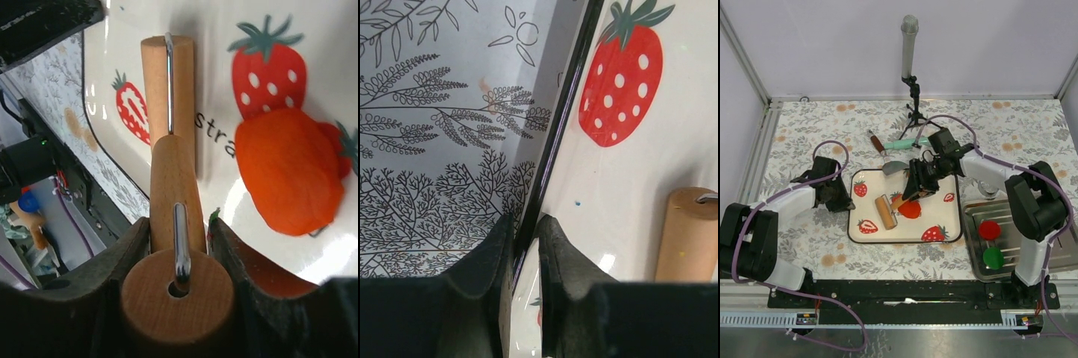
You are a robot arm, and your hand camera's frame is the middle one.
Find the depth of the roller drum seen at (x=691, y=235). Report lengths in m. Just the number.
0.171
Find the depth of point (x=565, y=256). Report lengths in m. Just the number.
0.091
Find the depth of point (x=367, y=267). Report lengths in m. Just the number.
0.136
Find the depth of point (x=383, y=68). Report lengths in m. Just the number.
0.104
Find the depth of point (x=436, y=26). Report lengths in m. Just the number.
0.104
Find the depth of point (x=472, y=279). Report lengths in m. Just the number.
0.073
